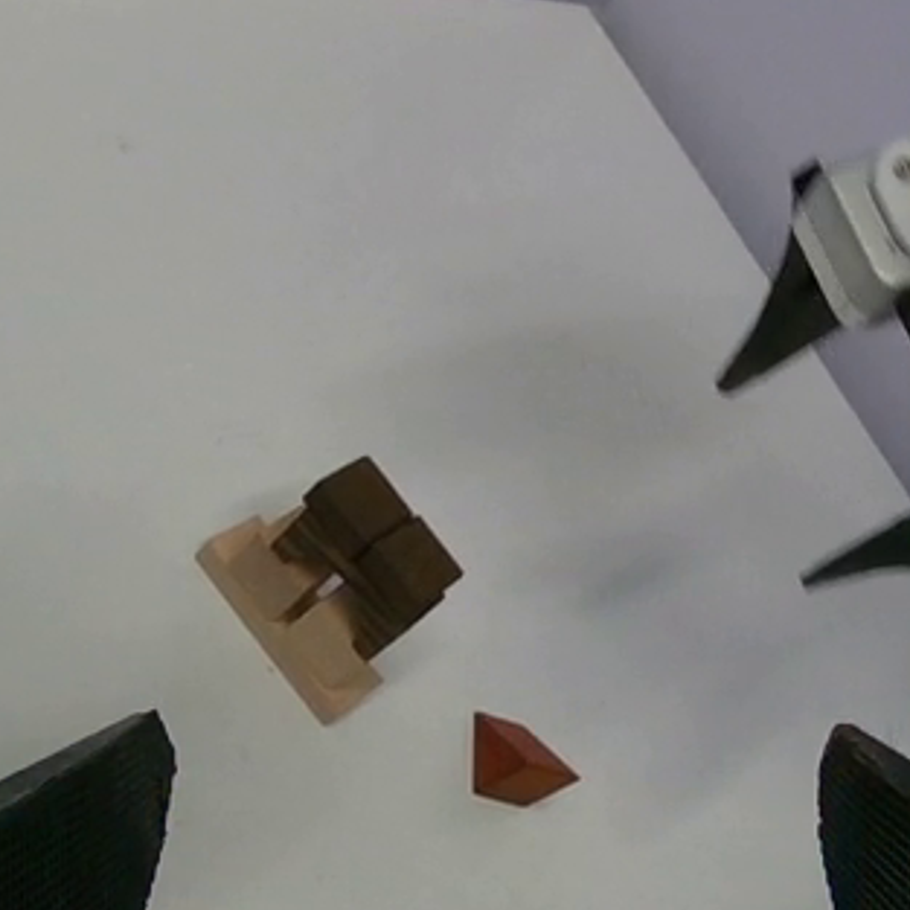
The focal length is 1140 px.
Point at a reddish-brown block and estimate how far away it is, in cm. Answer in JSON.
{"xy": [518, 771], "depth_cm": 50.2}
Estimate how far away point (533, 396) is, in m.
0.666
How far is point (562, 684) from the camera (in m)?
0.576
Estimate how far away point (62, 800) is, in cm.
11.7
